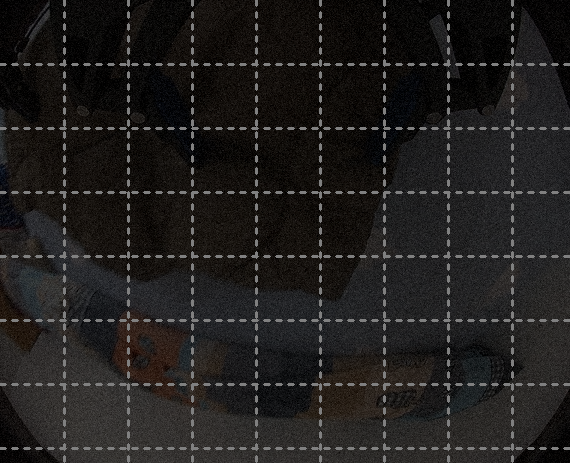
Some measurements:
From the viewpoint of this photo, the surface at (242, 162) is 0.106m away.
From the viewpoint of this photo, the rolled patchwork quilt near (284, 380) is 0.347m away.
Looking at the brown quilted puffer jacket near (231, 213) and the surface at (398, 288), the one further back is the surface at (398, 288).
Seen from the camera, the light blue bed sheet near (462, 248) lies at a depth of 0.234m.
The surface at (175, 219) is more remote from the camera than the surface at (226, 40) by 0.039m.
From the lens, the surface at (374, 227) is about 0.229m away.
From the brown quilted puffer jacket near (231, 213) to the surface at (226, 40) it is 0.091m.
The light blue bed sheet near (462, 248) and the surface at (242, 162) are 0.306m apart.
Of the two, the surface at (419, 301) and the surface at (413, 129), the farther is the surface at (419, 301).
